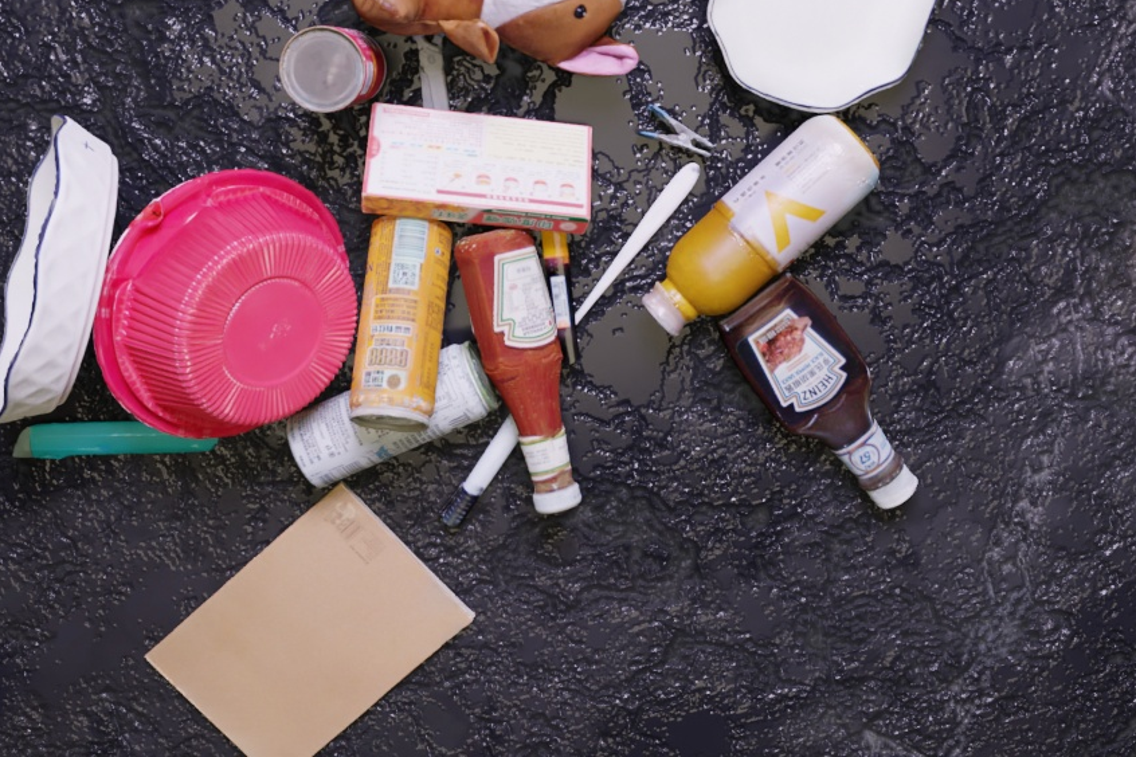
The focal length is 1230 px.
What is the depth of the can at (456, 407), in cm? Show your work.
Endpoints: (293, 459), (485, 374)
Actual size ≈ 15.3 cm
Size in the image = sqrt((485 - 293)^2 + (459 - 374)^2) = 210 px
Depth = focal length * actual size / size in the image = 1230 * 15.3 / 210 = 89.6 cm
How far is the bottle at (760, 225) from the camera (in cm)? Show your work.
Endpoints: (656, 321), (859, 137)
Actual size ≈ 19.5 cm
Size in the image = sqrt((859 - 656)^2 + (321 - 137)^2) = 274 px
Depth = focal length * actual size / size in the image = 1230 * 19.5 / 274 = 87.5 cm
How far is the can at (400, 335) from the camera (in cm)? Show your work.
Endpoints: (412, 218), (389, 429)
Actual size ≈ 14.8 cm
Size in the image = sqrt((412 - 389)^2 + (429 - 218)^2) = 212 px
Depth = focal length * actual size / size in the image = 1230 * 14.8 / 212 = 85.9 cm
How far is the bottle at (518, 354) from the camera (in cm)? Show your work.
Endpoints: (493, 230), (563, 512)
Actual size ≈ 20.9 cm
Size in the image = sqrt((563 - 493)^2 + (512 - 230)^2) = 291 px
Depth = focal length * actual size / size in the image = 1230 * 20.9 / 291 = 88.3 cm
